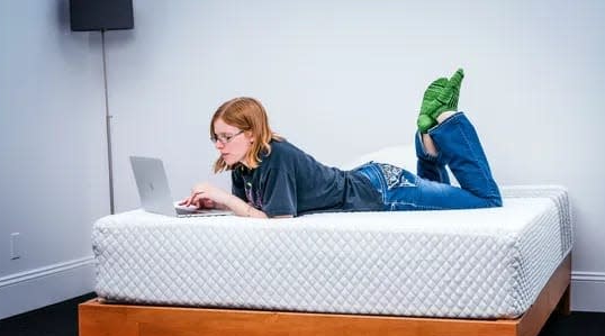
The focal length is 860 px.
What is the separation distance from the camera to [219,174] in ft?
14.4

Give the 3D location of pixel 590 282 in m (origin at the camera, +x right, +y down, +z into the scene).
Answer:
(1.29, 0.51, 3.80)

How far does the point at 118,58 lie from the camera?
4495 mm

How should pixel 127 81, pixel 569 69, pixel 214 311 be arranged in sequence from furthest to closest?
pixel 127 81, pixel 569 69, pixel 214 311

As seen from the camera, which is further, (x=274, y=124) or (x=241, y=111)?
(x=274, y=124)

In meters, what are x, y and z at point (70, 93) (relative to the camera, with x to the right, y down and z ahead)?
(-1.16, -0.37, 4.31)

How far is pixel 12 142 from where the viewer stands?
12.9ft

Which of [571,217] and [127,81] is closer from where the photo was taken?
[571,217]

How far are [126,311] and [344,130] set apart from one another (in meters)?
1.83

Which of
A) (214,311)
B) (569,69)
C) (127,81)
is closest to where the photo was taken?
(214,311)

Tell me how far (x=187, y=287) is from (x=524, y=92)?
2.00m

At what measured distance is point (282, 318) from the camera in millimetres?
2477

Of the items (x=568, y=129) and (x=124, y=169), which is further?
(x=124, y=169)

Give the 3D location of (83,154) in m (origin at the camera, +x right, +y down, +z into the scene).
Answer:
(-1.11, -0.07, 4.39)

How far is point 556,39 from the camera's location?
150 inches

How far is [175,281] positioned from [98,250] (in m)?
0.28

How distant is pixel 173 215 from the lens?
2747 mm

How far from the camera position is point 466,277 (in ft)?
7.64

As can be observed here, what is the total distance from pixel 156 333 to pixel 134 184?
2.01 meters

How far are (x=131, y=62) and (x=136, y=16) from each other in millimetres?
242

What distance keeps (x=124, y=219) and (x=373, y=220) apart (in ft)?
2.56

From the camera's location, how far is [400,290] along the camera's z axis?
2.39 m

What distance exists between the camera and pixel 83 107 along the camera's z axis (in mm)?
4398
